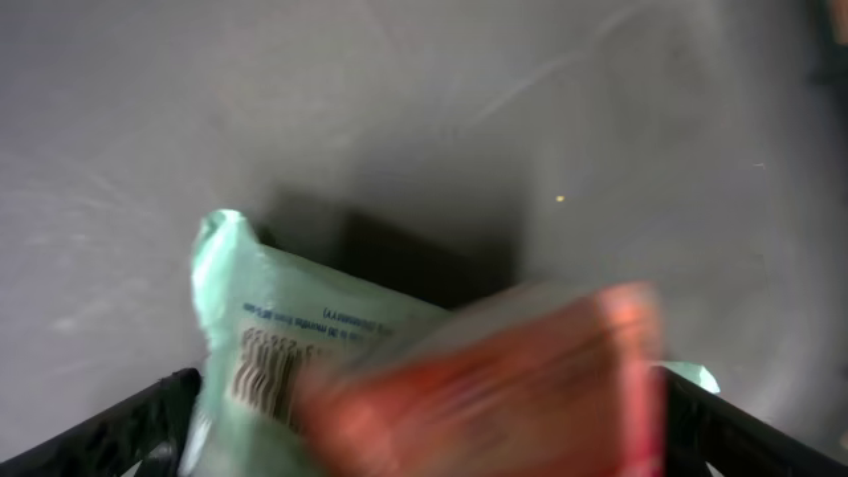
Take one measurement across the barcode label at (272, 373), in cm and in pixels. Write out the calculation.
True size: about 1.4 cm
Endpoints: (260, 411), (285, 337)
Size in pixels = sqrt((285 - 260)^2 + (411 - 337)^2) = 78 px
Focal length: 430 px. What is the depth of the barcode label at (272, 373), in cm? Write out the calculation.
Distance from the camera = focal length * true size / size in pixels = 430 * 1.4 / 78 = 7.7 cm
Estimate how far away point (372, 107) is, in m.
0.098
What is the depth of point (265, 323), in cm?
8.6
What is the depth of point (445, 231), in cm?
10.6
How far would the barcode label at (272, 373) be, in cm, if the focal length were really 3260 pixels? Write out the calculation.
Distance from the camera = focal length * true size / size in pixels = 3260 * 1.4 / 78 = 58.5 cm
